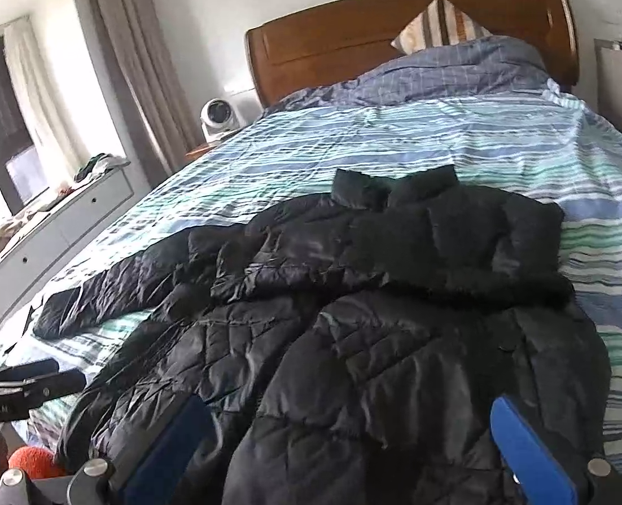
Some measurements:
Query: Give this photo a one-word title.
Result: Bedroom
Query: Say how much deeper the wooden headboard @ (353, 30) sits than the spot at pixel (537, 66). Roughly is fine.
Result: 0.4 m.
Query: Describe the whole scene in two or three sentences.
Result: A black quilted jacket is spread out on a bed with striped bedding, with one sleeve stretched out to the left. Behind it are a brown headboard and a striped cushion, while a white chest of drawers stands by the window on the left. Parts of a gripper with blue pads show at the bottom of the view.
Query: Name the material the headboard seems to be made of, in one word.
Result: Wood
Query: quick check: the jacket @ (353, 351) or the white dresser @ (70, 215) closer to cam?
Result: The jacket.
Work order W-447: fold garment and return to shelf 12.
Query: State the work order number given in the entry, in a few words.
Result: Work order W-447
